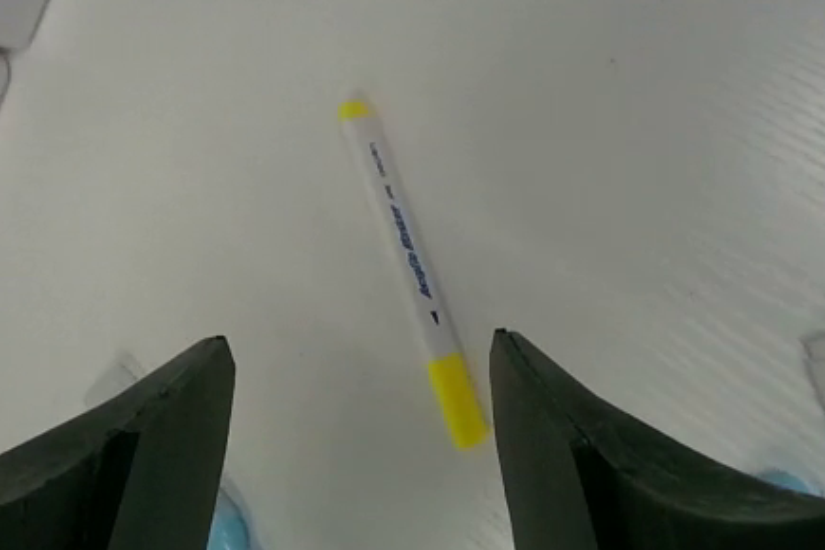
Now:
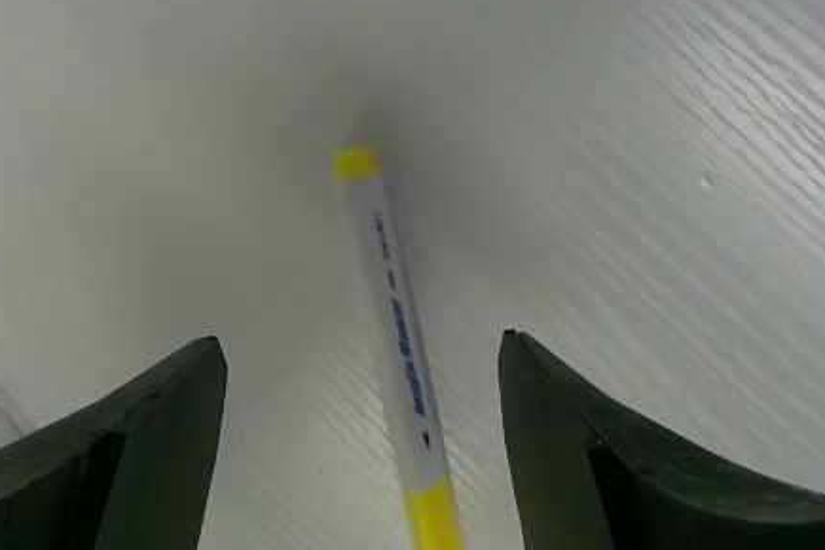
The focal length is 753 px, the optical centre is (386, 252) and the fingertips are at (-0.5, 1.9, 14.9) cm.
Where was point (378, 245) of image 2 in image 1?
[375, 166]
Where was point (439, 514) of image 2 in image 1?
[454, 383]
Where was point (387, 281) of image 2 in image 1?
[386, 193]
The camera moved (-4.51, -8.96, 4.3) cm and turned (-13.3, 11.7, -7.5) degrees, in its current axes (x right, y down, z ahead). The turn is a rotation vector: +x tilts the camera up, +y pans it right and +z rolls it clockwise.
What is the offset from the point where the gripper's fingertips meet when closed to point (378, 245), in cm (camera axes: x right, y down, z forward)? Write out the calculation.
Match in image 1: (375, 166)
Lens distortion: small
Without the rotation = (375, 166) rotated by (13.3, -11.7, 7.5) degrees = (238, -35)
Disparity in y = -35 - 245 = -280 px
Pixels from centre = -35 - 252 = -287 px
Depth = (focal length × move down - pixels from centre × move ahead) / disparity = (753 × (-8.96) - (-287) × 4.3) / (-280) = (-6746.88 - (-1234.1)) / (-280) = -5512.78 / (-280) = 19.7 cm
Right of the camera = (x - centre x) × depth / focal length = (378 - 386) × 19.7 / 753 = -0.2 cm
Down from the camera = (y - centre y) × depth / focal length = (245 - 252) × 19.7 / 753 = -0.2 cm
From the fingertips = (right, down, depth) - fingertips = (-0.2, -0.2, 19.7) - (-0.5, 1.9, 14.9) = (0.3, -2.1, 4.8) cm
Is that point where the fingertips would close? no
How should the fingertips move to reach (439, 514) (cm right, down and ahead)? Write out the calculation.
Match in image 1: (454, 383)
Lens distortion: small
Without the rotation = (454, 383) rotated by (13.3, -11.7, 7.5) degrees = (293, 204)
Disparity in y = 204 - 514 = -310 px
Pixels from centre = 204 - 252 = -48 px
Depth = (focal length × move down - pixels from centre × move ahead) / disparity = (753 × (-8.96) - (-48) × 4.3) / (-310) = (-6746.88 - (-206.4)) / (-310) = -6540.48 / (-310) = 21.1 cm
Right of the camera = (x - centre x) × depth / focal length = (439 - 386) × 21.1 / 753 = 1.5 cm
Down from the camera = (y - centre y) × depth / focal length = (514 - 252) × 21.1 / 753 = 7.3 cm
From the fingertips = (right, down, depth) - fingertips = (1.5, 7.3, 21.1) - (-0.5, 1.9, 14.9) = (2.0, 5.4, 6.2) cm
Is that point where the fingertips would close? no
